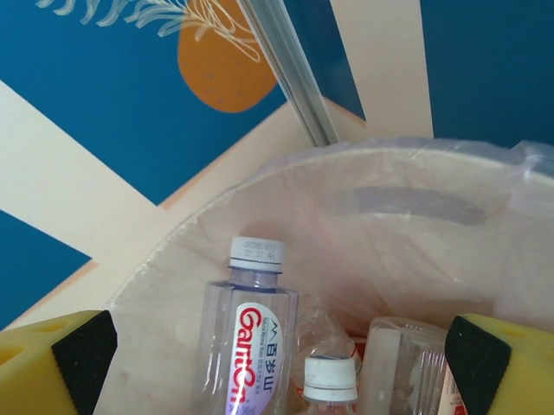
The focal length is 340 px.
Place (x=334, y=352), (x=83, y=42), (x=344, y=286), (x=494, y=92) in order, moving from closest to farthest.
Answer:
(x=494, y=92), (x=334, y=352), (x=344, y=286), (x=83, y=42)

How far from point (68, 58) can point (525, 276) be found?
0.429 m

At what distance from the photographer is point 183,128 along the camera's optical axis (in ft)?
1.495

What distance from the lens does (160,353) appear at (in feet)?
0.694

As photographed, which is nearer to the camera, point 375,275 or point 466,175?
point 466,175

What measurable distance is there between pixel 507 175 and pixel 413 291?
0.465 ft

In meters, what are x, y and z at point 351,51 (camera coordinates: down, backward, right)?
(-0.155, -0.336, 0.076)

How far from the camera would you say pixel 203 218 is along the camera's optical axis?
0.198 m

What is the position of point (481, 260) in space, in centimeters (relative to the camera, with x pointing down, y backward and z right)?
(2.9, -18.2, 11.1)

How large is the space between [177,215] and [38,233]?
184 mm

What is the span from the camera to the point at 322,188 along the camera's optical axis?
0.192 metres

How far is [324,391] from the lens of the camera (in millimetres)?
193

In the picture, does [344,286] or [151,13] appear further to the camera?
[151,13]

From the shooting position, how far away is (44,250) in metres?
0.460

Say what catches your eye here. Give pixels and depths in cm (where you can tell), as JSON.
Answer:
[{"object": "shorter white-capped bottle", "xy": [329, 384], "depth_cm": 19.4}, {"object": "tall clear bottle", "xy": [252, 338]}]

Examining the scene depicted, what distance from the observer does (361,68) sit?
1.123 feet

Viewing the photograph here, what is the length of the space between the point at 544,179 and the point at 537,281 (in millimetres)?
61

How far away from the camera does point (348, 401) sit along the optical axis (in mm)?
194
